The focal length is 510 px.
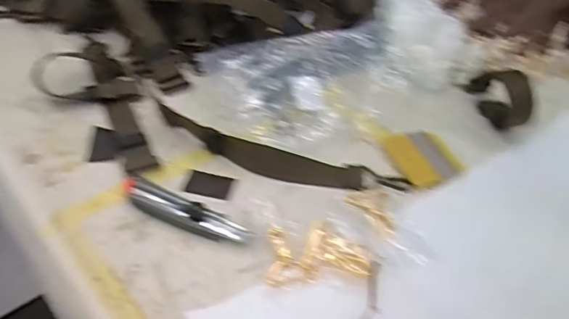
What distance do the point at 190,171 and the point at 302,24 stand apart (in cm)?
31.0

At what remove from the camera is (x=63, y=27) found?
2.631 feet

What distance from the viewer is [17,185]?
0.556 meters

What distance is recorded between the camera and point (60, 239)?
0.507 m

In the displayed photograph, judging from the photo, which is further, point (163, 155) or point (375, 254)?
point (163, 155)

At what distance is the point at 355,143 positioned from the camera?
619 mm

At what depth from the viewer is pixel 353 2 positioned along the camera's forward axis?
2.758 feet

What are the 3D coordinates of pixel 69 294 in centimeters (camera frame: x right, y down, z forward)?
(-20.0, 12.6, 47.0)

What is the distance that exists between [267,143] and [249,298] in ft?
0.662

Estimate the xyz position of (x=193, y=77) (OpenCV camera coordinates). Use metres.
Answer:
(-0.130, -0.117, 0.724)

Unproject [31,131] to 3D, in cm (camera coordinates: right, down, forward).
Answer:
(-30.9, -3.4, 61.8)

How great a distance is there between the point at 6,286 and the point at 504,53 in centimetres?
100.5

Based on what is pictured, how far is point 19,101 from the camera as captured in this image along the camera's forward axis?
655mm

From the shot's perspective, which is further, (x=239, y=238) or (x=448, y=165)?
(x=448, y=165)

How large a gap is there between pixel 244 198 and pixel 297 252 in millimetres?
91

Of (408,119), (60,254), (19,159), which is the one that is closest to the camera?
(60,254)

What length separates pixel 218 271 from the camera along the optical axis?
485 millimetres

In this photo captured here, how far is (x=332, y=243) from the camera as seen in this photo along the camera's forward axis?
1.678 feet

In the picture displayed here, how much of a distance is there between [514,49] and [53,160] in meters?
0.669

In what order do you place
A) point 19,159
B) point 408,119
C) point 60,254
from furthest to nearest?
point 408,119 > point 19,159 > point 60,254

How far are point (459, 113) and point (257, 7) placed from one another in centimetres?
33.4

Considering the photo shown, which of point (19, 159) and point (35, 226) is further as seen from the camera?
point (19, 159)

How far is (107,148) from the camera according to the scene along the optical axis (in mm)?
597
